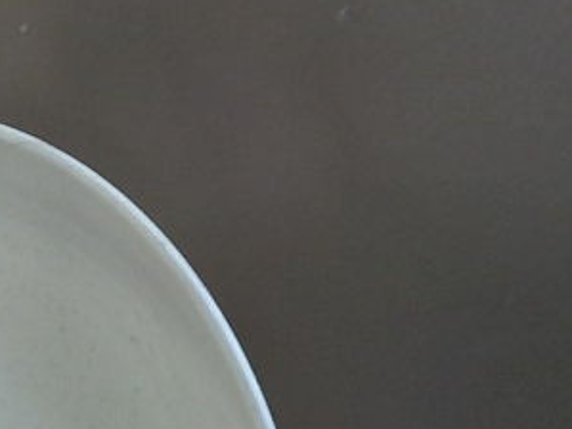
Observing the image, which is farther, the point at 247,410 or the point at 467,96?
the point at 467,96

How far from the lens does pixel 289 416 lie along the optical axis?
0.758 feet

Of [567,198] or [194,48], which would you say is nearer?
[567,198]

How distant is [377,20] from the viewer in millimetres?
236

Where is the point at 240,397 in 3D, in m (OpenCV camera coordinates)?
(-0.010, 0.039, 0.195)

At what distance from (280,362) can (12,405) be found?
0.222ft

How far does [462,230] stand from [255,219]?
54 mm

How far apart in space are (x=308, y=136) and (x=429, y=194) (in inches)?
1.40

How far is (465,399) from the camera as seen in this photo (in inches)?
8.63

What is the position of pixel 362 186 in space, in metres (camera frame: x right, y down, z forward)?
(0.020, -0.007, 0.232)

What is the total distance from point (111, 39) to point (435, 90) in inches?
3.83

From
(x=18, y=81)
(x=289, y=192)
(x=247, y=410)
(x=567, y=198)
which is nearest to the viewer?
(x=247, y=410)

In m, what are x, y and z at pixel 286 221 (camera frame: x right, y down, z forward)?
(0.000, 0.002, 0.237)

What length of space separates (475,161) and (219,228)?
2.76 inches

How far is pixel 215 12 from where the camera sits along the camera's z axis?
0.820ft

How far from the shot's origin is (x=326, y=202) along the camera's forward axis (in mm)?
235

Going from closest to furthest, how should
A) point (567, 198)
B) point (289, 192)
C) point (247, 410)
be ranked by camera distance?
point (247, 410) < point (567, 198) < point (289, 192)

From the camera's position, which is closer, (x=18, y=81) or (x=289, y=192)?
(x=289, y=192)

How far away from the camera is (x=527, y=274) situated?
21.8cm

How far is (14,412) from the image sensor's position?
20.9 centimetres

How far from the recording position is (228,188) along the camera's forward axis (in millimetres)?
243

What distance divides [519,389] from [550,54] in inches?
3.20

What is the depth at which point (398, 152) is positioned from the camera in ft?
0.755
